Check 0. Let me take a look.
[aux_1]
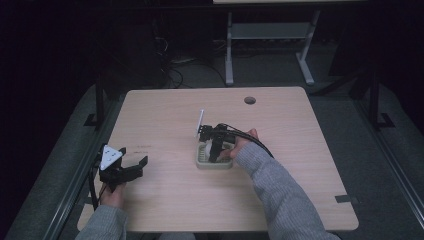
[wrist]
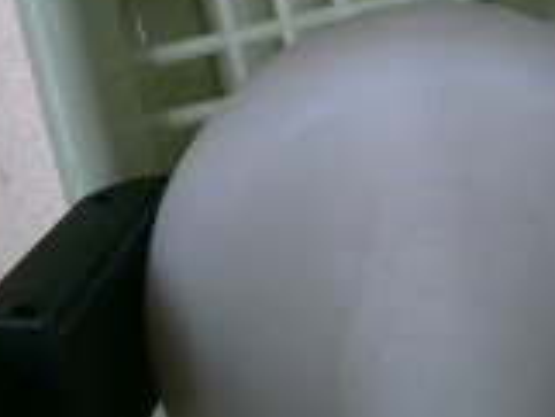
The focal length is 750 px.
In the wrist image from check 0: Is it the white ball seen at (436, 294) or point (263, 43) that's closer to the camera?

the white ball seen at (436, 294)

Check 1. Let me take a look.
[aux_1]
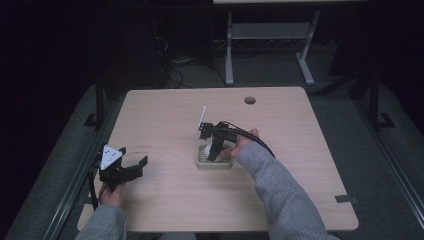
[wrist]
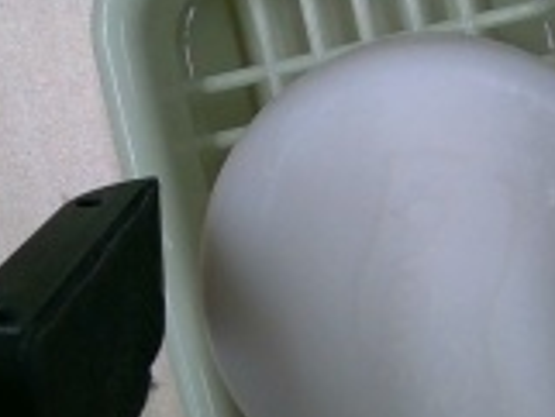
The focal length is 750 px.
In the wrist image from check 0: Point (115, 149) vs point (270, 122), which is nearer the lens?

point (270, 122)

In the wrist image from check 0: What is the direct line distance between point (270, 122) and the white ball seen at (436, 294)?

22 millimetres

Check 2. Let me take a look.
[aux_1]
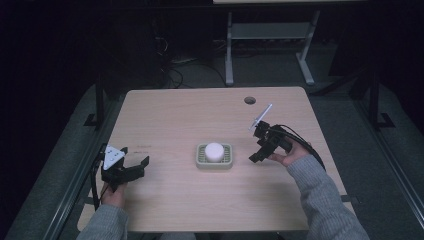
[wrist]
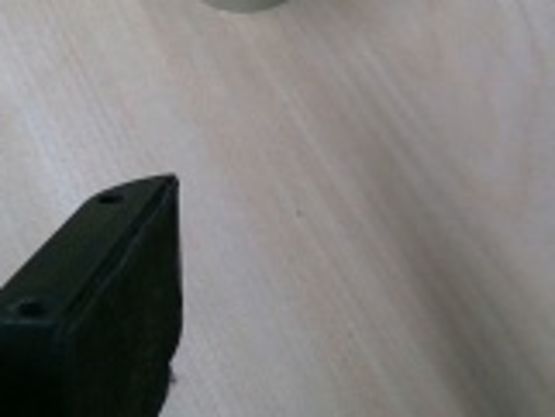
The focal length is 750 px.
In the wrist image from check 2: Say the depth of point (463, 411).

175 millimetres

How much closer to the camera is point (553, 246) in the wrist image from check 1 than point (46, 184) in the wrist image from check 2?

98 millimetres

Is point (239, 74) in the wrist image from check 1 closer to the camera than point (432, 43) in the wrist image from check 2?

yep

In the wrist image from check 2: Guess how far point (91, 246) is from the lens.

83 millimetres

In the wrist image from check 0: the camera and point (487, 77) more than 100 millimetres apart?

nope

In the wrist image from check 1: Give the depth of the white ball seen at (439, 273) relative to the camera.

94 millimetres

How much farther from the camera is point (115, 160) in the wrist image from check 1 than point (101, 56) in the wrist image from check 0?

52 millimetres

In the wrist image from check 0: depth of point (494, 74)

67 millimetres

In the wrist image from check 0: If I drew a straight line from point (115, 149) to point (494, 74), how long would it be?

53 millimetres

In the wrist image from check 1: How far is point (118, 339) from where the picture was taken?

83 millimetres

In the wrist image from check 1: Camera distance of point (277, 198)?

97 millimetres

